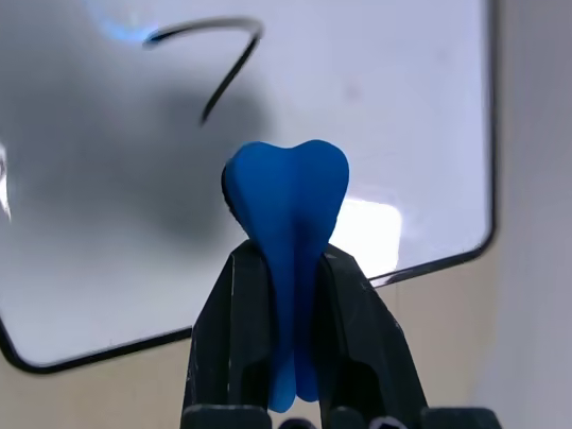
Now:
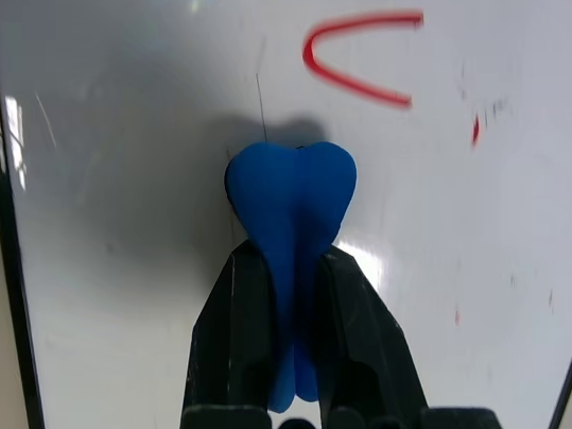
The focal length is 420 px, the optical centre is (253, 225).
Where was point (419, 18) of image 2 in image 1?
out of view
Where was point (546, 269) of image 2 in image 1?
[427, 33]
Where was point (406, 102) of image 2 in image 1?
out of view
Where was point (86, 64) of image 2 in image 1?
out of view
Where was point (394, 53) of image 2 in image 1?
out of view
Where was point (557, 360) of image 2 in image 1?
[472, 130]
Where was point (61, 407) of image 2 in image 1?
[3, 264]
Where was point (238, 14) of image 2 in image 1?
out of view
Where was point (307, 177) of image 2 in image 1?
moved
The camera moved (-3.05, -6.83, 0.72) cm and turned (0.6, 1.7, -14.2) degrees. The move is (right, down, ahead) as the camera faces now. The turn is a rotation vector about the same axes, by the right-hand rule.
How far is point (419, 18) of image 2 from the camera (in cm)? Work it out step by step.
In image 1: out of view, so can't triangulate
Estimated depth ≈ 11.8 cm
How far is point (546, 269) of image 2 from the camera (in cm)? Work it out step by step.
In image 1: (427, 33)
Lens distortion: small
With the camera's turn undone = (427, 33) rotated by (-0.6, -1.7, 14.2) degrees = (452, 87)
Shift in y = 87 - 269 = -182 px
Pixels from centre = 87 - 225 = -138 px
Depth = (focal length * move down - pixels from centre * move ahead) / shift = (420 * (-6.83) - (-138) * 0.72) / (-182) = (-2868.6 - (-99.36)) / (-182) = -2769.24 / (-182) = 15.2 cm
